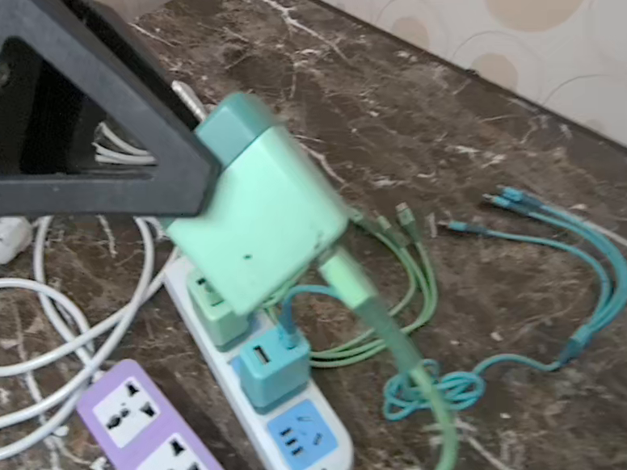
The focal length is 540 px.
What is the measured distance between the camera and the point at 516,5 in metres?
0.602

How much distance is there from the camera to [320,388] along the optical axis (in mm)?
401

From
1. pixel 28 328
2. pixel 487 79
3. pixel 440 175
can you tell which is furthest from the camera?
pixel 487 79

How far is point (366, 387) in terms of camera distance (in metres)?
0.405

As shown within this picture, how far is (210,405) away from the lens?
386mm

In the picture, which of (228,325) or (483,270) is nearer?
(228,325)

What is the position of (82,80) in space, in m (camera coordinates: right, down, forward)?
(-0.059, -0.037, 0.129)

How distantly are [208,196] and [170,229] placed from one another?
0.049 ft

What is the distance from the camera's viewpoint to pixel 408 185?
0.527m

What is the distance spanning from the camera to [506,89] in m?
0.629

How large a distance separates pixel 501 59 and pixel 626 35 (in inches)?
4.68

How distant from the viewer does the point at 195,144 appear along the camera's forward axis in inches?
5.41

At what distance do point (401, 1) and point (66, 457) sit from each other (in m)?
0.592

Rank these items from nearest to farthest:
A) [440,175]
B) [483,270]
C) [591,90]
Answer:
[483,270] < [440,175] < [591,90]

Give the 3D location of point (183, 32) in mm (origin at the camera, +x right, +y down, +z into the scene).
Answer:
(-171, -246, 675)

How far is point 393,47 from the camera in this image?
0.662m

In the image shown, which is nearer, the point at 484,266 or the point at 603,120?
the point at 484,266

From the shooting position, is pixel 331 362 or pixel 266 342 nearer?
pixel 266 342

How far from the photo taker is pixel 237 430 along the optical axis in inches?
14.87

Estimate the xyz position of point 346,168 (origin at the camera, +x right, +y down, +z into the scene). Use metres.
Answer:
(0.026, -0.061, 0.537)

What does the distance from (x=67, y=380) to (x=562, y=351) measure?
0.356m

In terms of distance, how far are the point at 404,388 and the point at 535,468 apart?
0.087 m

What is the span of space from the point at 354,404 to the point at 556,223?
234 mm
